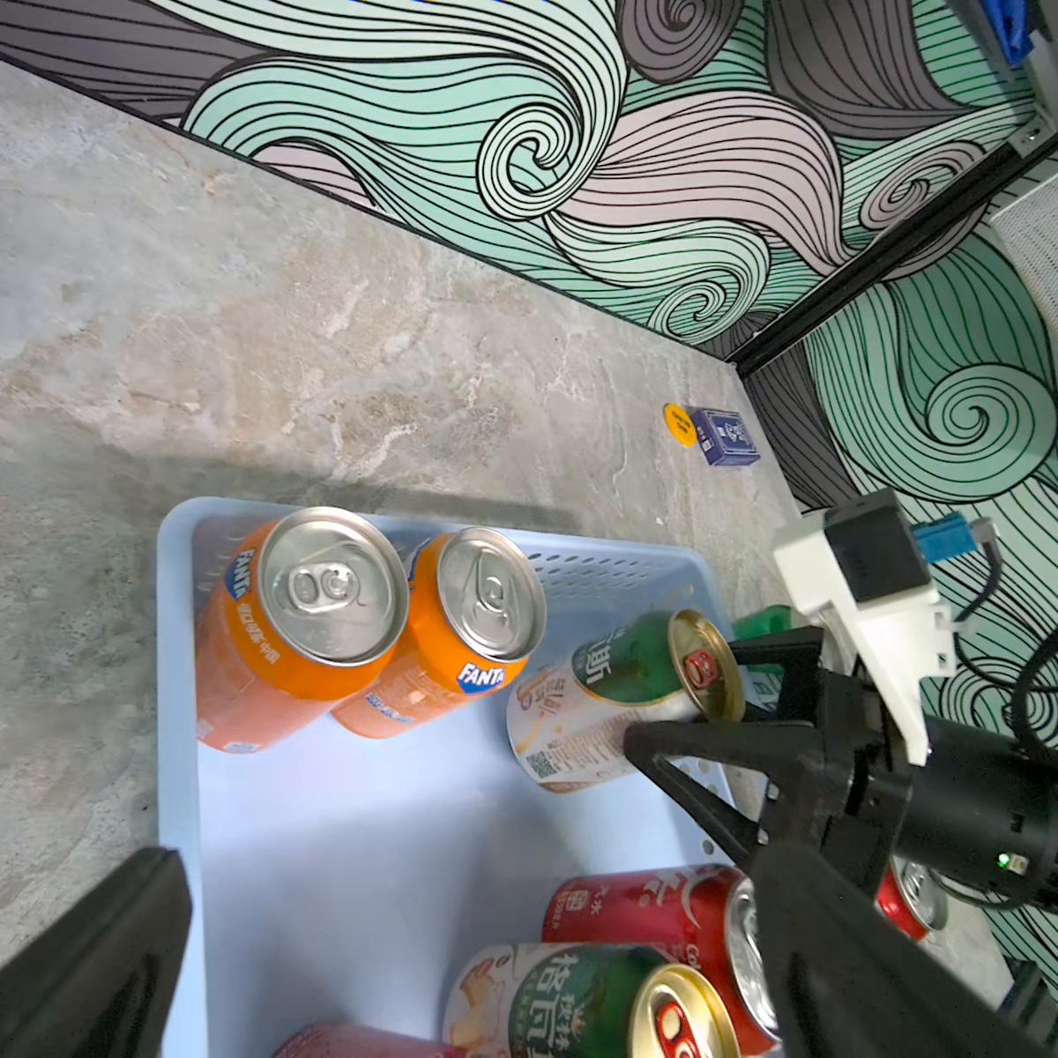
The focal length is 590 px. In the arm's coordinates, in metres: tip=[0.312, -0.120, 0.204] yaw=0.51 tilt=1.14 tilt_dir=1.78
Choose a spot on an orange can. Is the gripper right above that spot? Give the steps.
Orange can: at (306, 611)
Where the gripper would land: (201, 924)
Gap right in the picture ≈ -0.010 m (measured parallel to the ground, though from here the point appears right of the landing spot)
Gap up in the picture ≈ 0.077 m
Picture right, in the arm's axes = (cos(yaw), sin(yaw)) = (cos(0.51), sin(0.51)) = (0.873, 0.488)
Picture up, in the arm's axes = (-sin(yaw), cos(yaw)) = (-0.488, 0.873)
Move = gap right × picture right + gap up × picture up = -0.010 × (0.873, 0.488) + 0.077 × (-0.488, 0.873) = (-0.046, 0.062) m
New position = tip + move = (0.312, -0.120) + (-0.046, 0.062) = (0.266, -0.058) m
Length of the move = √((-0.046)² + 0.062²) = 0.077 m
Lined up (within 0.02 m)? 0.077 ≥ 0.02, so no
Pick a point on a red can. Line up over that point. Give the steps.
Red can: at (676, 909)
Where the gripper would land: (201, 924)
Gap right in the picture ≈ 0.173 m
Gap up in the picture ≈ 0.005 m
Picture right, in the arm's axes = (cos(yaw), sin(yaw)) = (cos(0.51), sin(0.51)) = (0.873, 0.488)
Picture up, in the arm's axes = (-sin(yaw), cos(yaw)) = (-0.488, 0.873)
Move = gap right × picture right + gap up × picture up = 0.173 × (0.873, 0.488) + 0.005 × (-0.488, 0.873) = (0.149, 0.089) m
New position = tip + move = (0.312, -0.120) + (0.149, 0.089) = (0.461, -0.031) m
Length of the move = √(0.149² + 0.089²) = 0.174 m
Lined up before moving (within 0.02 m)? 0.174 ≥ 0.02, so no
